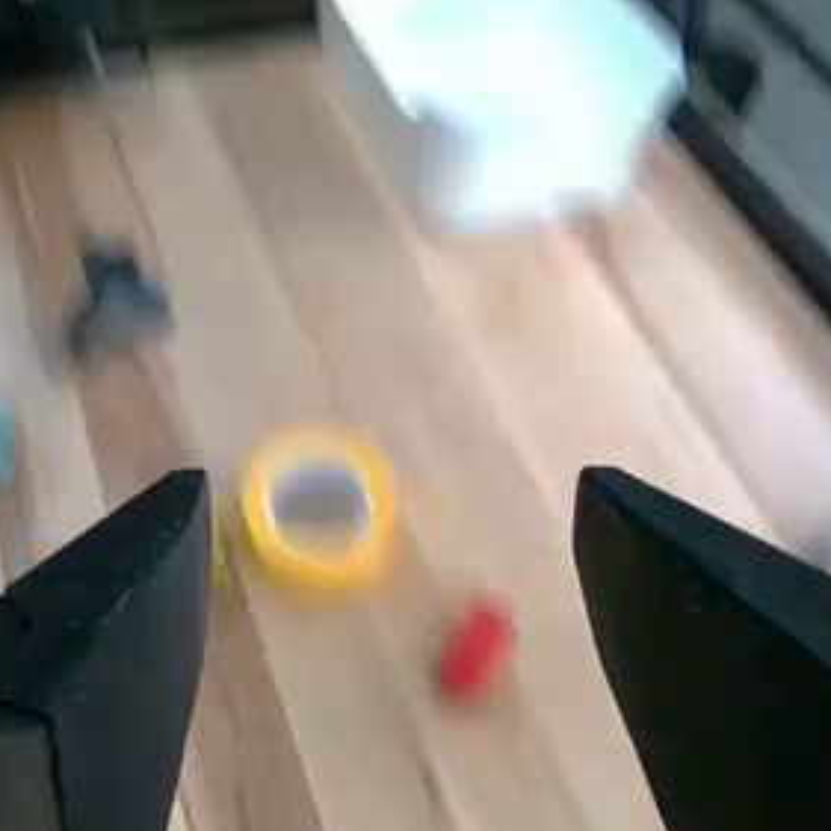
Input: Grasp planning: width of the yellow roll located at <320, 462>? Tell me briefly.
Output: Roughly 0.057 meters.
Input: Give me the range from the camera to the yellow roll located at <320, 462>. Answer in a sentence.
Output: The yellow roll located at <320, 462> sits about 0.384 meters away.
